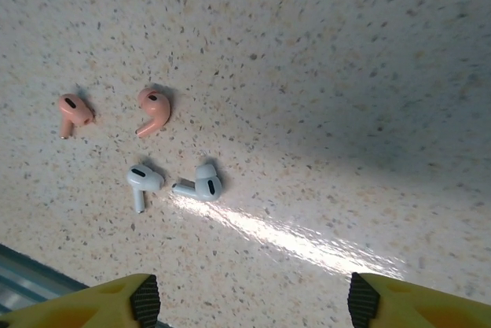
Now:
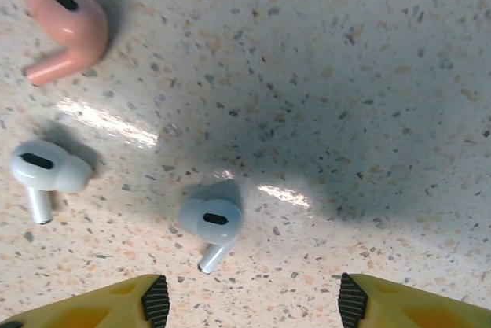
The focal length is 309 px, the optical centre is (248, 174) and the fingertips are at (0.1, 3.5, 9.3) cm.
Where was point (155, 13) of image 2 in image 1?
[191, 96]
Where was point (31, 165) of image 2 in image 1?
[135, 175]
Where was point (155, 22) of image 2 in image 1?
[191, 100]
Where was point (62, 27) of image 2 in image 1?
[151, 108]
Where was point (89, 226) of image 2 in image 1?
[163, 217]
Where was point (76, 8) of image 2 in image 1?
[156, 99]
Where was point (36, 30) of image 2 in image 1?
[142, 113]
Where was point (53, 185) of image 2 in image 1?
[145, 186]
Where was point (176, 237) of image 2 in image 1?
[209, 221]
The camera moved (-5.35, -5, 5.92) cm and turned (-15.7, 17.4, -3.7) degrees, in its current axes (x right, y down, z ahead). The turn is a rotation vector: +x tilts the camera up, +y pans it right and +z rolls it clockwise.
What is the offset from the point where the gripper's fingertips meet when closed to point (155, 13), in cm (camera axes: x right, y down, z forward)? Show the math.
Match in image 1: (191, 96)
Lens distortion: small
With the camera's turn undone = (191, 96) rotated by (15.7, -17.4, 3.7) degrees = (79, -29)
Disparity in x = 79 − 155 = -76 px
Pixels from centre = 79 − 248 = -169 px
Depth = (focal length × move right − pixels from centre × move ahead) ÷ disparity = (309 × (-5.35) − (-169) × 5.92) ÷ (-76) = (-1653.15 − (-1000.48)) ÷ (-76) = -652.67 ÷ (-76) = 8.6 cm
Right of the camera = (x − centre x) × depth ÷ focal length = (155 − 248) × 8.6 ÷ 309 = -2.6 cm
Down from the camera = (y − centre y) × depth ÷ focal length = (13 − 174) × 8.6 ÷ 309 = -4.5 cm
Offset = (right, down, depth) − fingertips = (-2.6, -4.5, 8.6) − (0.1, 3.5, 9.3) = (-2.7, -8.0, -0.7) cm
If I closed now, would that point be between the fingertips? no
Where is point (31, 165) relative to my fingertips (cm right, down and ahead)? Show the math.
Match in image 1: (135, 175)
Lens distortion: small
With the camera's turn undone = (135, 175) rotated by (15.7, -17.4, 3.7) degrees = (5, 67)
Disparity in y = 67 − 165 = -98 px
Pixels from centre = 67 − 174 = -107 px
Depth = (focal length × move down − pixels from centre × move ahead) ÷ disparity = (309 × (-5) − (-107) × 5.92) ÷ (-98) = (-1545 − (-633.44)) ÷ (-98) = -911.56 ÷ (-98) = 9.3 cm
Right of the camera = (x − centre x) × depth ÷ focal length = (31 − 248) × 9.3 ÷ 309 = -6.5 cm
Down from the camera = (y − centre y) × depth ÷ focal length = (165 − 174) × 9.3 ÷ 309 = -0.3 cm
Offset = (right, down, depth) − fingertips = (-6.5, -0.3, 9.3) − (0.1, 3.5, 9.3) = (-6.6, -3.8, 0.0) cm
If I closed now, would that point be between the fingertips? no
